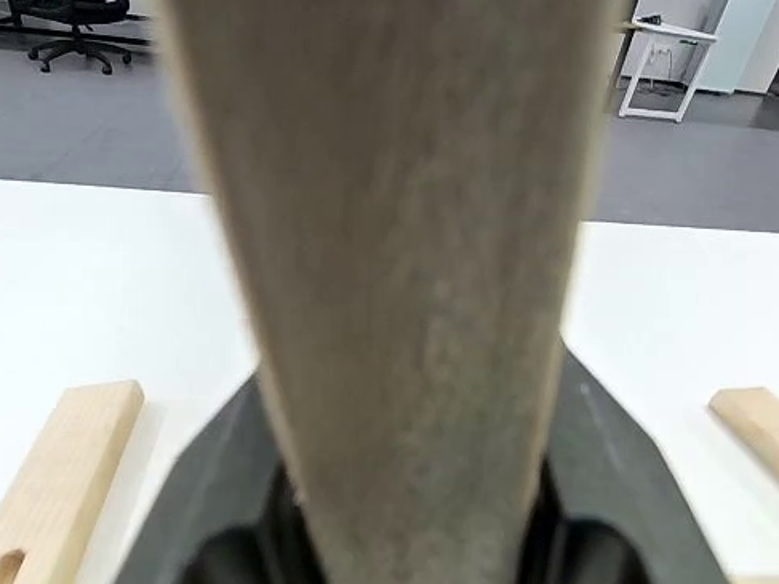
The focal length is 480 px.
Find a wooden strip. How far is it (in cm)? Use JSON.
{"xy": [51, 527], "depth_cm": 21.3}
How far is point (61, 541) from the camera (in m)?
0.21
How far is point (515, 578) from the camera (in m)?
0.06
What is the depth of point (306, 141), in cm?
4.0
